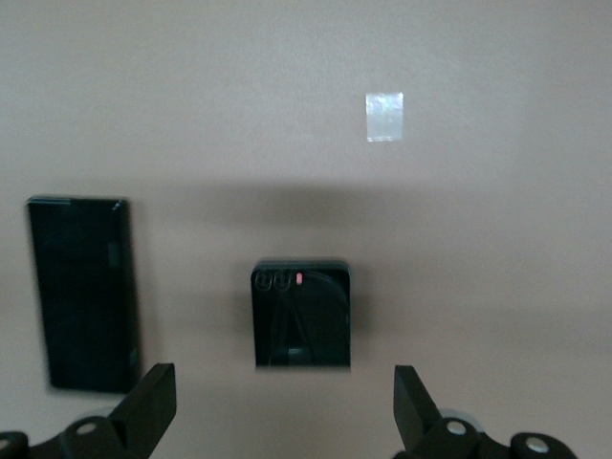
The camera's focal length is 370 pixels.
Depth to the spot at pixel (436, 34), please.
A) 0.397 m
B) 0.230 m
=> B)
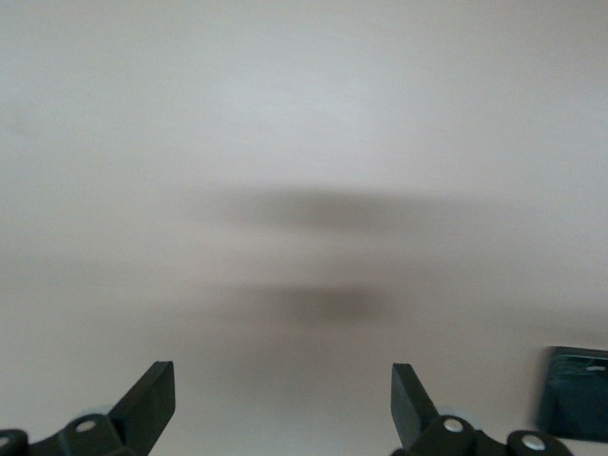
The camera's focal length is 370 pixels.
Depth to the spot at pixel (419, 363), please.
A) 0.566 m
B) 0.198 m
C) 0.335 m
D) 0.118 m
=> C)
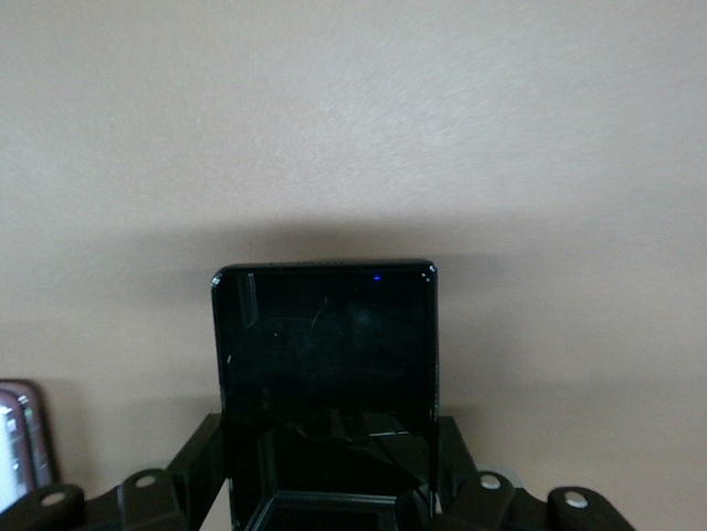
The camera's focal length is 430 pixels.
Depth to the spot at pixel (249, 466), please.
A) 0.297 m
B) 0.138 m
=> B)
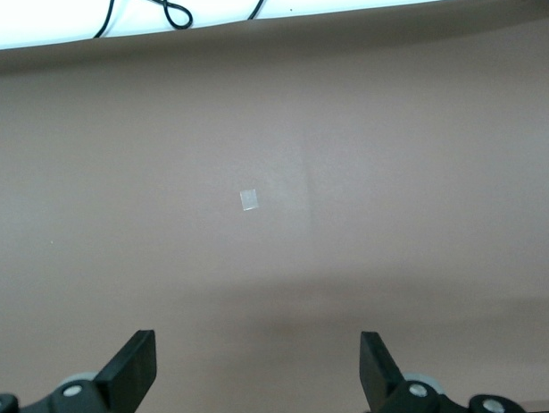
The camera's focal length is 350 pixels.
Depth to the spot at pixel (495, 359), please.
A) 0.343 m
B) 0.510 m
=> B)
